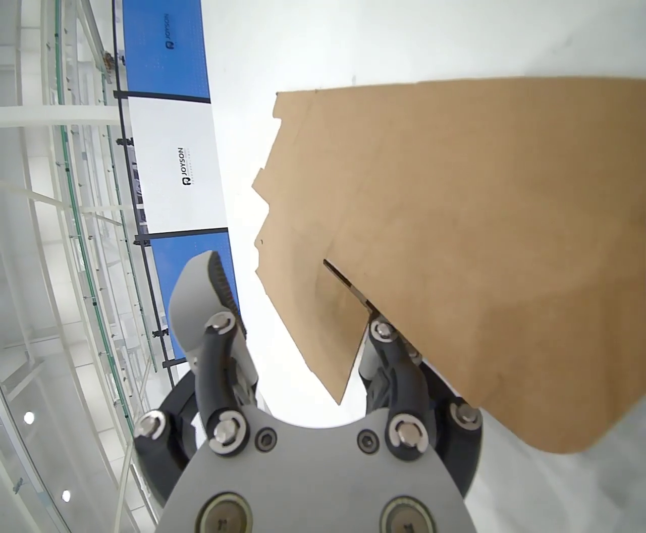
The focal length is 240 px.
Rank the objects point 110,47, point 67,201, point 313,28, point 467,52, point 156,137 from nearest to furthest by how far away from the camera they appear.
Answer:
point 467,52, point 313,28, point 156,137, point 110,47, point 67,201

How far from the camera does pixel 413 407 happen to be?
0.068 metres

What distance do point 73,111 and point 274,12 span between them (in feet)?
11.457

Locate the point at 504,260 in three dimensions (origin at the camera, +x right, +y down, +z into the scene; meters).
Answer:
(0.055, -0.004, 0.068)

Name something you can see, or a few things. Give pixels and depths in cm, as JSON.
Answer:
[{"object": "blue panel", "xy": [162, 60], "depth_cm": 230.0}, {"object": "white panel", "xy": [177, 151], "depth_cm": 245.9}]

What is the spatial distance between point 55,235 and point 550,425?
20.838 ft

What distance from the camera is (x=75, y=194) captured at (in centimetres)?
422.9

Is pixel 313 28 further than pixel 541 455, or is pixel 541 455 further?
pixel 313 28

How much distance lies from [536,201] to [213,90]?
1.774 ft

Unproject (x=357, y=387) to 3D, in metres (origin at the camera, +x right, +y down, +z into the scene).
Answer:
(0.029, 0.077, 0.160)

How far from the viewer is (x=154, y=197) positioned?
2.414 m

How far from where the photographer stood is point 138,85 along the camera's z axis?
2256 mm

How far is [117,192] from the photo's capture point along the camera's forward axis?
4.474 m

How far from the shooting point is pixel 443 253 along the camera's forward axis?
8.3 cm

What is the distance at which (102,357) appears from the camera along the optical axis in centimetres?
476.1

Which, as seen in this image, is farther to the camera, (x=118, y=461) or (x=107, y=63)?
(x=118, y=461)

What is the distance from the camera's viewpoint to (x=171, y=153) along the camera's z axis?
243.9cm

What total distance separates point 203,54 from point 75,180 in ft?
12.370
